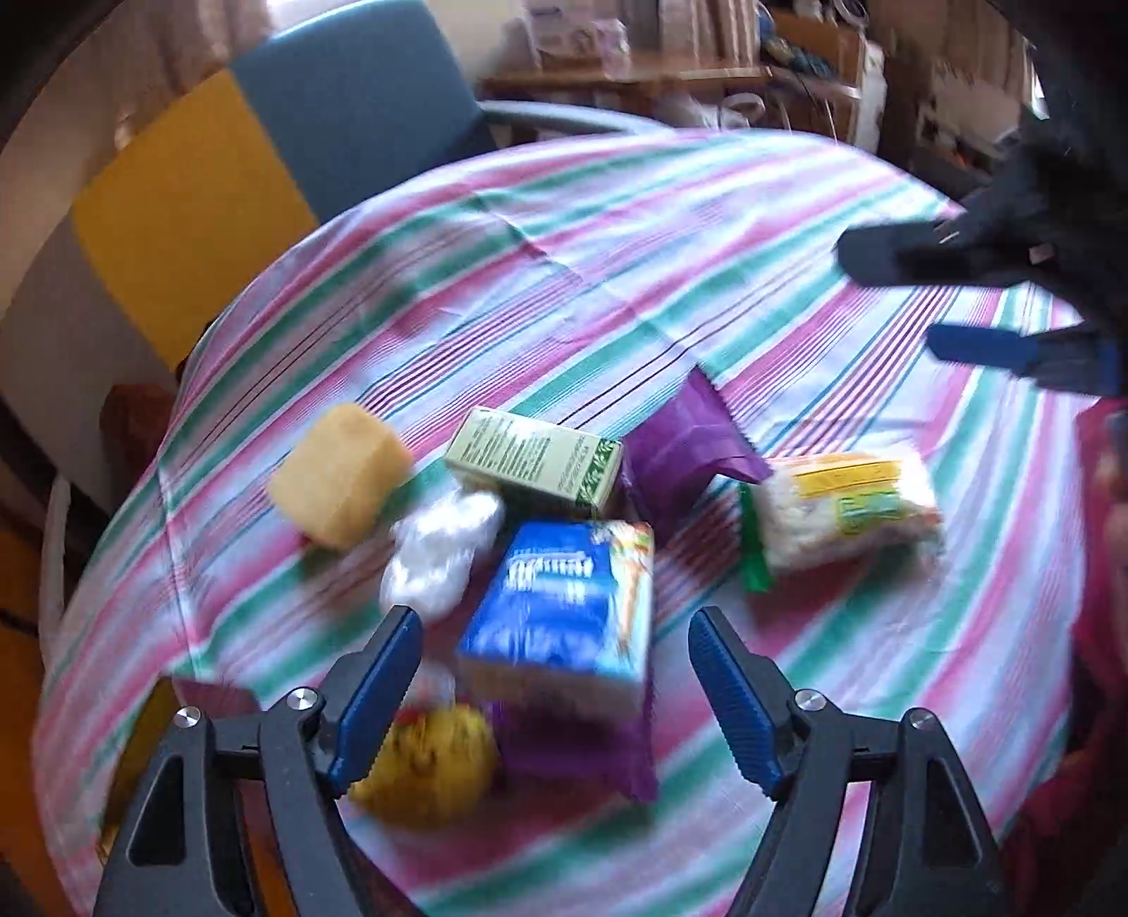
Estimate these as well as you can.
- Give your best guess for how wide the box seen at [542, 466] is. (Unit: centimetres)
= 3.5
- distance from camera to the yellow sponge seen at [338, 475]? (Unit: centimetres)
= 17.7
